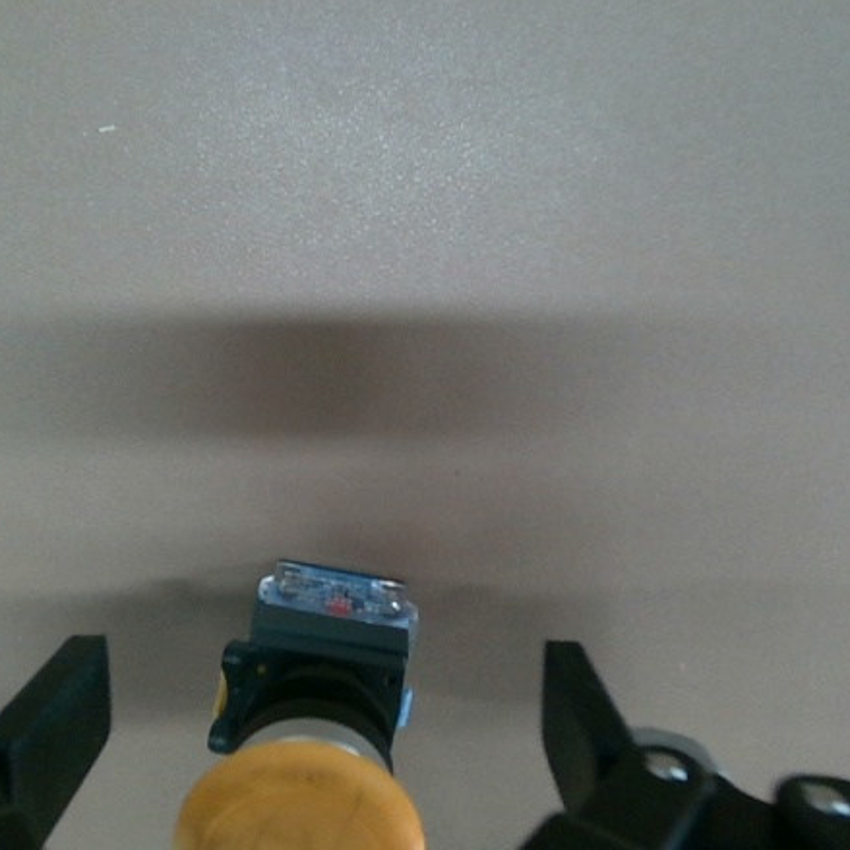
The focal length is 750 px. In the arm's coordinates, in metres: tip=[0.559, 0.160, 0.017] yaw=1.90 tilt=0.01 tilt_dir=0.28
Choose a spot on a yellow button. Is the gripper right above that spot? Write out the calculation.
Yellow button: at (308, 804)
Where the gripper would land: (333, 661)
Offset right in the image ≈ -0.001 m
Offset up in the image ≈ 0.007 m (measured parallel to the ground, though from here the point appears below the landing spot)
Image right, in the arm's axes = (cos(yaw), sin(yaw)) = (cos(1.90), sin(1.90)) = (-0.323, 0.946)
Image up, in the arm's axes = (-sin(yaw), cos(yaw)) = (-0.946, -0.323)
Move = offset right × image right + offset up × image up = -0.001 × (-0.323, 0.946) + 0.007 × (-0.946, -0.323) = (-0.006, -0.003) m
Goal = tip + move = (0.559, 0.160) + (-0.006, -0.003) = (0.553, 0.157) m
Distance to move = √((-0.006)² + (-0.003)²) = 0.007 m
Lined up (within 0.02 m)? 0.007 < 0.02, so yes
